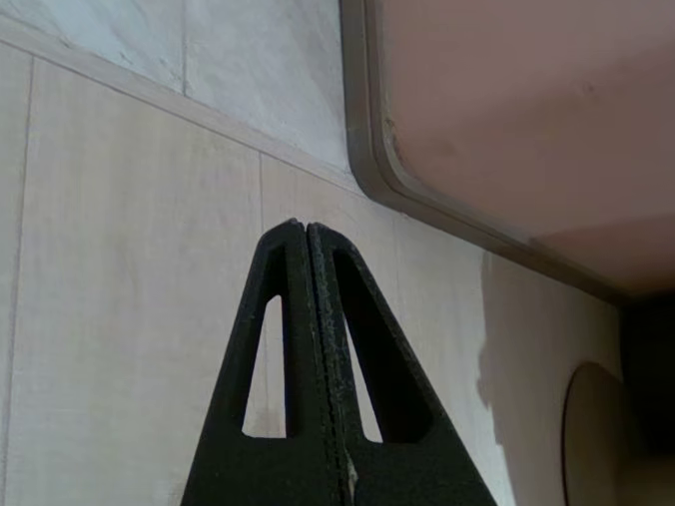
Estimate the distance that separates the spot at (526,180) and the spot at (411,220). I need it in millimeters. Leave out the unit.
89
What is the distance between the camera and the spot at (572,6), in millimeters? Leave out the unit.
391
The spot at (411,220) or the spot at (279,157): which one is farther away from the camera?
spot at (411,220)
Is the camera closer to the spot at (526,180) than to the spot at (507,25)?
no
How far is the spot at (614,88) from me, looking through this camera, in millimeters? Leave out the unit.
389
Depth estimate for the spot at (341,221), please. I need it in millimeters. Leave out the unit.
447
